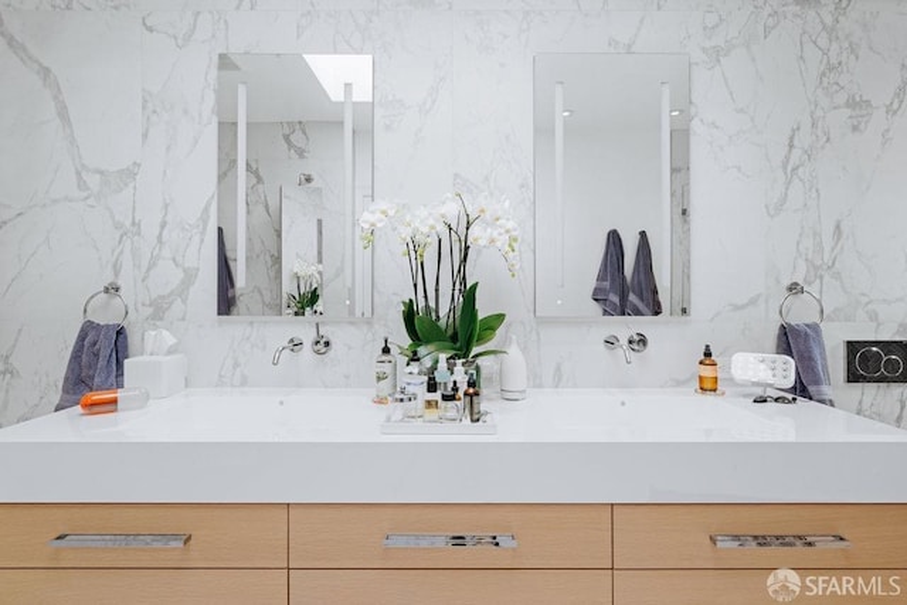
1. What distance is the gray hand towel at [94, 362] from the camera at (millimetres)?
2032 millimetres.
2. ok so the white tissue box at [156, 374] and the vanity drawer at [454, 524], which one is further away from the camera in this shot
The white tissue box.
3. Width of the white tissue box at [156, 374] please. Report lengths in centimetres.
12.1 centimetres.
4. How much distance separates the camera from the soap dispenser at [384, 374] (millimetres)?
1959 millimetres.
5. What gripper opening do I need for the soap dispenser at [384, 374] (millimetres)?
62 millimetres.
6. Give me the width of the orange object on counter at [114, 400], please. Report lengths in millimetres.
60 millimetres.
